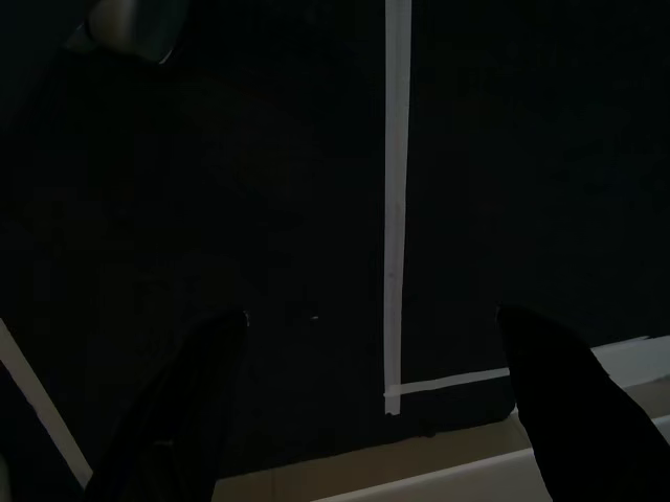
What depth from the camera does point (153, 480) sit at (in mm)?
62
